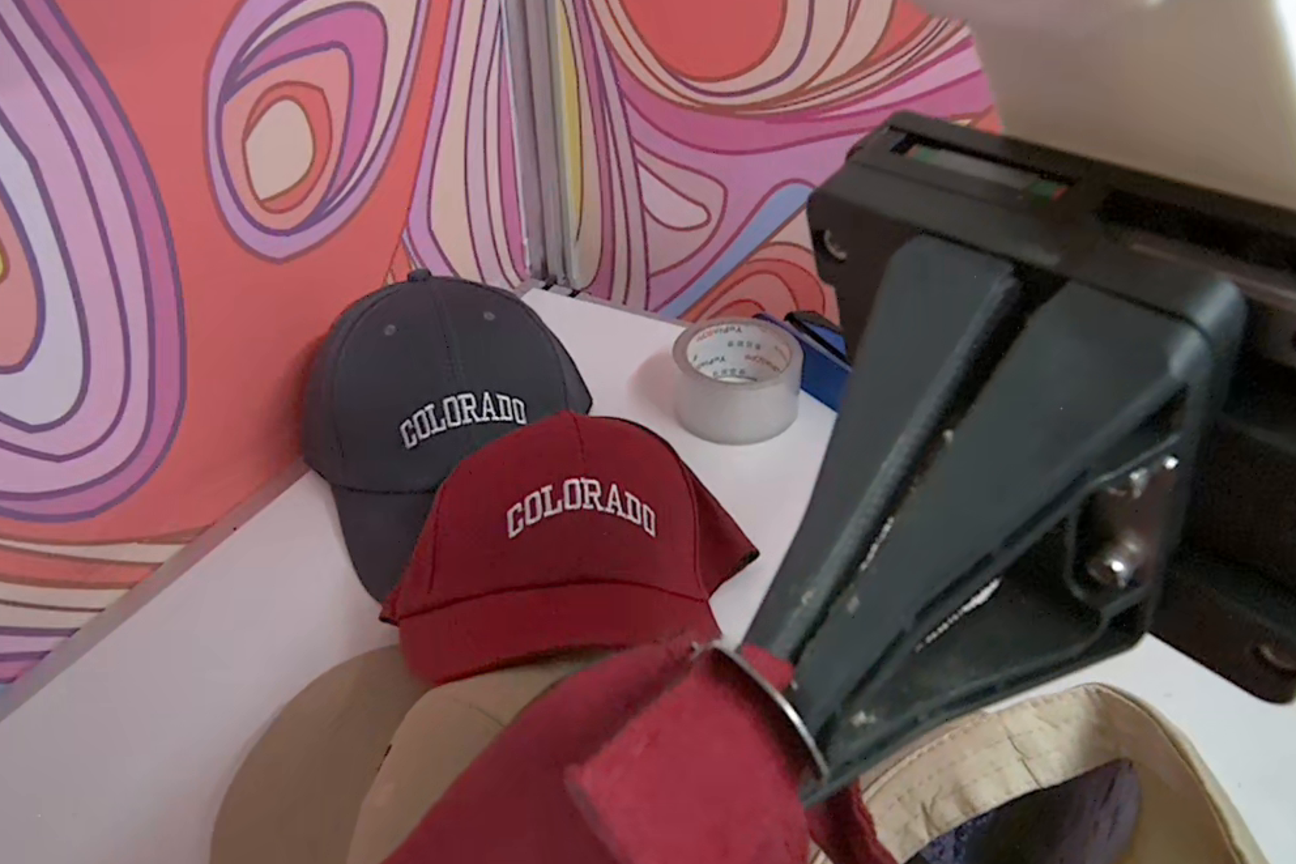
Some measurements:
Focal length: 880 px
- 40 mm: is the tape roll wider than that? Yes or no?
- yes
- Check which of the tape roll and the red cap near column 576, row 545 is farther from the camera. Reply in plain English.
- Between the tape roll and the red cap near column 576, row 545, the object deeper in the scene is the tape roll.
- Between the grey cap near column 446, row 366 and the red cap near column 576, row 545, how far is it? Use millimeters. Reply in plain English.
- distance from the red cap near column 576, row 545 to the grey cap near column 446, row 366 is roughly 176 mm
